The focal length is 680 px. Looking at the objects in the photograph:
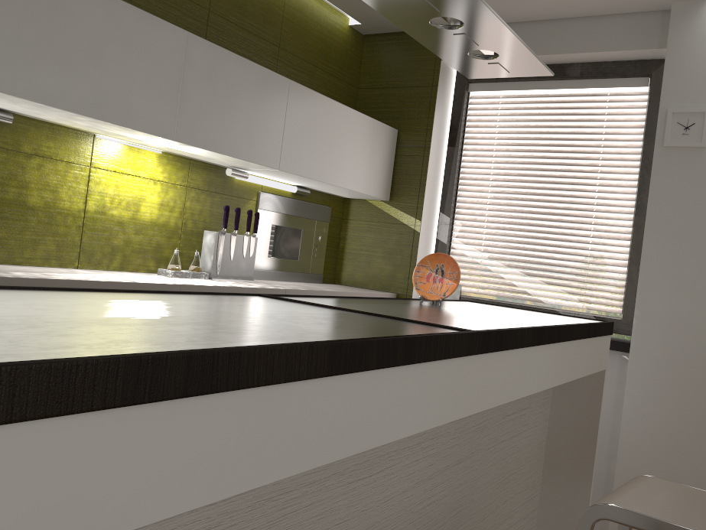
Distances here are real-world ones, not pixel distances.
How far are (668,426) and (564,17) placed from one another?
213 cm

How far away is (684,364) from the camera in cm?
309

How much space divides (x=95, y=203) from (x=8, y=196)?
1.19 ft

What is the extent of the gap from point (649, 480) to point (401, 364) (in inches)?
43.3

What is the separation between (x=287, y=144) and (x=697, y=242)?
1.96 metres

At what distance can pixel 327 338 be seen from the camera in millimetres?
1115

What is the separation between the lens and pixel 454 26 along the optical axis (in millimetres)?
2099

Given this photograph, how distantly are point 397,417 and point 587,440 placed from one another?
1.82 m

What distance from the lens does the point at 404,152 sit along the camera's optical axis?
407 centimetres

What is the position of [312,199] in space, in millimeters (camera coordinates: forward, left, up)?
(3994, 238, 388)

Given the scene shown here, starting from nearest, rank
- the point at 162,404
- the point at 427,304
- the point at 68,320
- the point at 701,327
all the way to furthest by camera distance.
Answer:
the point at 162,404, the point at 68,320, the point at 427,304, the point at 701,327

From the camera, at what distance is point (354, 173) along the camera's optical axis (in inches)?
147

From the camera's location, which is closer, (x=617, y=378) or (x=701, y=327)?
(x=701, y=327)

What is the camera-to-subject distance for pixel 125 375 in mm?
718

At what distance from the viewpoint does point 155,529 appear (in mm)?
1062

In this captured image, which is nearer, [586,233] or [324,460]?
[324,460]

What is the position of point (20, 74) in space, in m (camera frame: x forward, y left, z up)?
(2.11, 1.03, 0.59)

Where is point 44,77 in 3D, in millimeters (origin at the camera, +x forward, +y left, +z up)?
(2177, 984, 599)

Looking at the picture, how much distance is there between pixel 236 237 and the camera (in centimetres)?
327

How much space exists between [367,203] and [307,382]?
323 centimetres

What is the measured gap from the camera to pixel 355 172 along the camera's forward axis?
3738 mm

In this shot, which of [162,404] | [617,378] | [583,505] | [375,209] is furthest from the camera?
[375,209]

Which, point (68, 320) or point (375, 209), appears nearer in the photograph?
point (68, 320)
